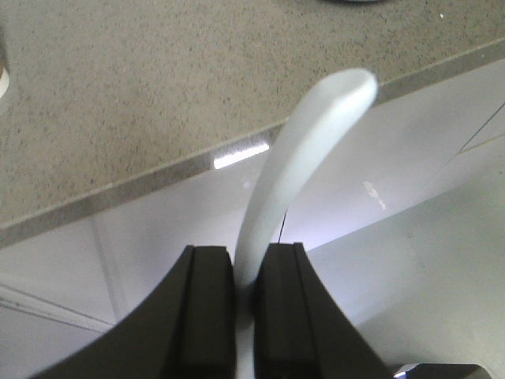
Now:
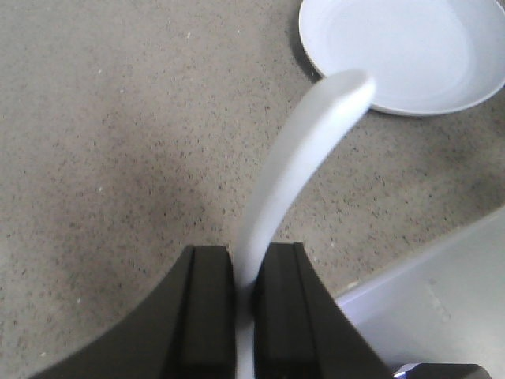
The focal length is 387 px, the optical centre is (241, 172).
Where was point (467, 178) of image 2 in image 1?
[396, 49]
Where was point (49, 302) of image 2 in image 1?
[46, 120]
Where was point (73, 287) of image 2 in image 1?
[66, 112]
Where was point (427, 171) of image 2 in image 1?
[363, 44]
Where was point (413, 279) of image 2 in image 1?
hidden
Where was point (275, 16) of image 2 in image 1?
out of view
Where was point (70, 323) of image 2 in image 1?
[62, 134]
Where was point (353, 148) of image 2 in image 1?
[304, 26]
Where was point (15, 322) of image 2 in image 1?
[18, 132]
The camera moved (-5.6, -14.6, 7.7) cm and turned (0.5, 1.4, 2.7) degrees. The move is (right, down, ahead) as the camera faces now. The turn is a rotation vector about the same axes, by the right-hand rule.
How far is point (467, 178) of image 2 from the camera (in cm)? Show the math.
Match in image 1: (396, 49)
Lens distortion: small
With the camera's turn undone = (396, 49) rotated by (-0.5, -1.4, -2.7) degrees = (379, 47)
Disparity in y = 47 - 178 = -131 px
Pixels from centre = 47 - 172 = -125 px
Depth = (focal length * move down - pixels from centre * move ahead) / disparity = (387 * (-14.6) - (-125) * 7.7) / (-131) = (-5650.2 - (-962.5)) / (-131) = -4687.7 / (-131) = 35.8 cm
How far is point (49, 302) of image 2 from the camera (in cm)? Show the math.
Match in image 1: (46, 120)
Lens distortion: small
With the camera's turn undone = (46, 120) rotated by (-0.5, -1.4, -2.7) degrees = (32, 132)
Disparity in y = 132 - 302 = -170 px
Pixels from centre = 132 - 172 = -40 px
Depth = (focal length * move down - pixels from centre * move ahead) / disparity = (387 * (-14.6) - (-40) * 7.7) / (-170) = (-5650.2 - (-308)) / (-170) = -5342.2 / (-170) = 31.4 cm
